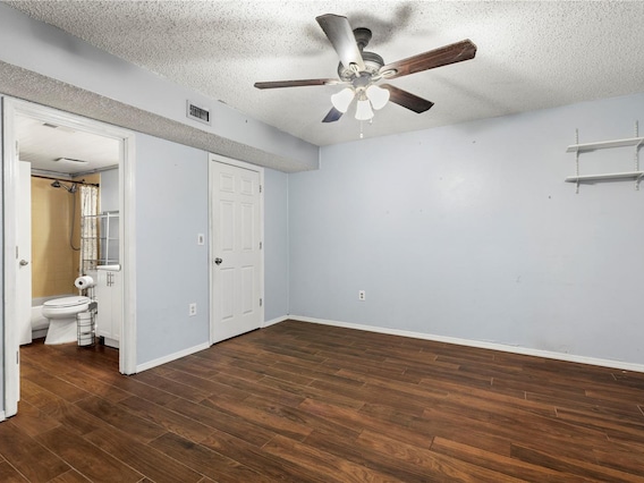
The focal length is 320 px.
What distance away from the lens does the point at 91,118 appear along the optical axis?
8.66 feet

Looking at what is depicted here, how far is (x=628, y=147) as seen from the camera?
289cm

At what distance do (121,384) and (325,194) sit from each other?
125 inches

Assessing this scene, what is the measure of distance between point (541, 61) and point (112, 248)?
5500 millimetres

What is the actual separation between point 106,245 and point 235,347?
279cm

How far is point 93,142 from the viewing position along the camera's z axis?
3.77 m

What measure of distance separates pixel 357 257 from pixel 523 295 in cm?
196

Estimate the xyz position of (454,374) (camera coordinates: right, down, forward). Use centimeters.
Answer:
(119, 119, 281)

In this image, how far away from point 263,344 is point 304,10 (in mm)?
3208

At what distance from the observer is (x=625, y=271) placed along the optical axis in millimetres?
2900

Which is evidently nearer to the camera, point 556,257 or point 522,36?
point 522,36

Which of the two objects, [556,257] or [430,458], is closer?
[430,458]

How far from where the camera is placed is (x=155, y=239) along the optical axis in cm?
312

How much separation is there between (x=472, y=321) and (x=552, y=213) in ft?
4.61

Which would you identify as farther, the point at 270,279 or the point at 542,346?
the point at 270,279

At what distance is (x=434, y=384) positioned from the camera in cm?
262

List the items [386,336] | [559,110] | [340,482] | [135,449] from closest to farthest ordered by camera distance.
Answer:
[340,482]
[135,449]
[559,110]
[386,336]

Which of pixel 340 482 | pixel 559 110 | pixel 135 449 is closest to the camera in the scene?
pixel 340 482

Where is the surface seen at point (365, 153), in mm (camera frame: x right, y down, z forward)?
(590, -1179, 4246)

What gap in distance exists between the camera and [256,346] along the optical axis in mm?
3638

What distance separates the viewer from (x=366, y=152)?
4.24m

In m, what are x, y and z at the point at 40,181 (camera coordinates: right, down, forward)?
(-4.36, -0.92, 5.01)

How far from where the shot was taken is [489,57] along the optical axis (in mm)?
2286
